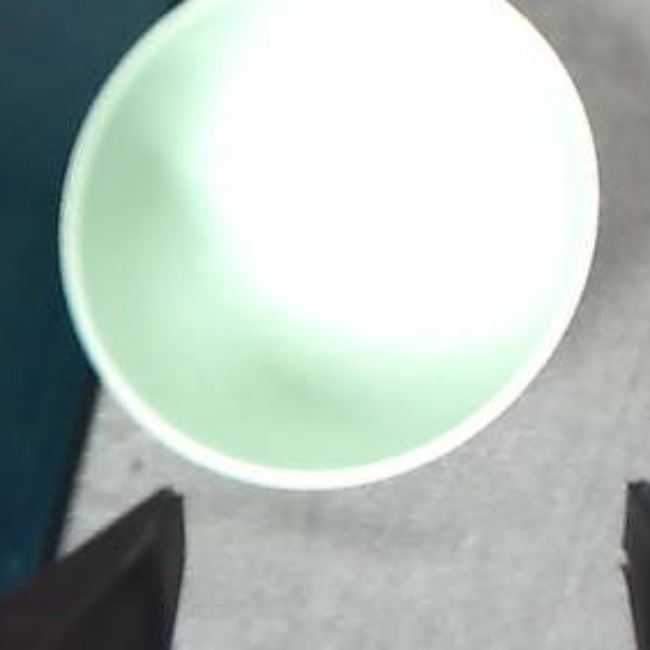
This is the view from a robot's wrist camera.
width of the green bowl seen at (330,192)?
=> 13.8cm
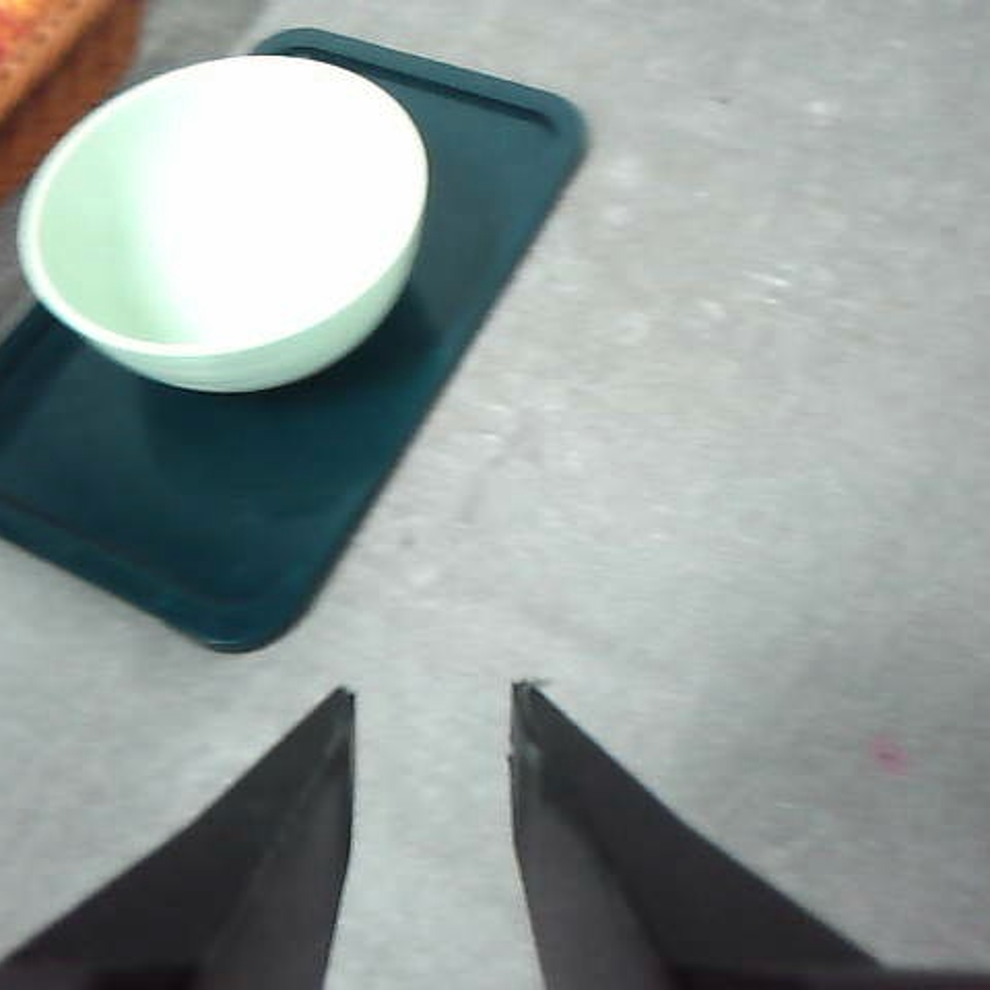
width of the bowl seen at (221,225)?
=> 13.3cm
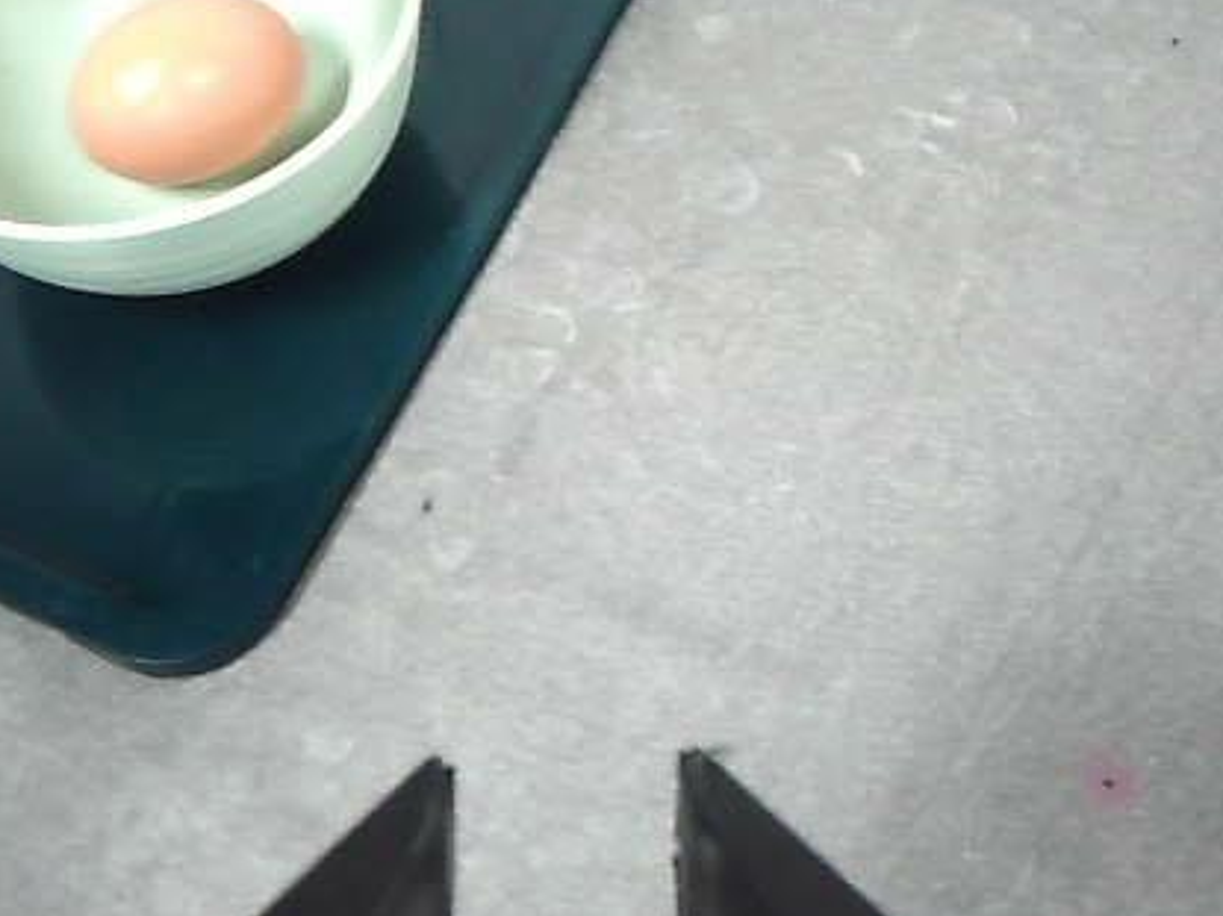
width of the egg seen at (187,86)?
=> 5.9cm
